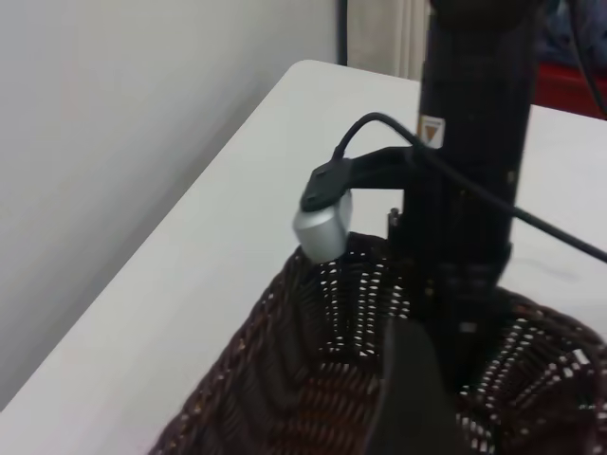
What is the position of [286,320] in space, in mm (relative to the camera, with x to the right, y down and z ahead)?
(-19, 74, 493)

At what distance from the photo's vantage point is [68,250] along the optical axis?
0.751m

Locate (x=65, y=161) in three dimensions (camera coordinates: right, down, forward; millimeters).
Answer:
(-294, -88, 707)

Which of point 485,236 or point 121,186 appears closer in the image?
point 485,236

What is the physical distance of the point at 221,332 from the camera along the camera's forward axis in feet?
2.108

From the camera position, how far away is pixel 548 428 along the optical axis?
0.454 meters

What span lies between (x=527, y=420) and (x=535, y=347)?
6.7cm

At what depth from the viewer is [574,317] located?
2.023 feet

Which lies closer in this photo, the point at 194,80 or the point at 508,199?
the point at 508,199

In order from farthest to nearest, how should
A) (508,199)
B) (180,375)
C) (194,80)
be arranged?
(194,80) → (180,375) → (508,199)

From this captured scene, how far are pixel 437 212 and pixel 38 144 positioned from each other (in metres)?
0.494

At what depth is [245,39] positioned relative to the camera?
0.976m

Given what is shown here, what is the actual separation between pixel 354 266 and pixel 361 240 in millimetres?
30

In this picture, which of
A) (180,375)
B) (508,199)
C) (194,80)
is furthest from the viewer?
(194,80)

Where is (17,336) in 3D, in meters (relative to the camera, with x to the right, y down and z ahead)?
(-0.355, 0.125, 0.713)

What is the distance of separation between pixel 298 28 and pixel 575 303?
760 millimetres

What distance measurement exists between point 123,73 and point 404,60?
810 millimetres

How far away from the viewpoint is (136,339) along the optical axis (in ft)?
2.134

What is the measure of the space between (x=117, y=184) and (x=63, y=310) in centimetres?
18.1

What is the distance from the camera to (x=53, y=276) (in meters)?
0.741

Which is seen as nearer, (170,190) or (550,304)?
(550,304)

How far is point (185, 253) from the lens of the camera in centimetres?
72.7

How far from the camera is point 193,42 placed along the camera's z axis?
85.8 centimetres
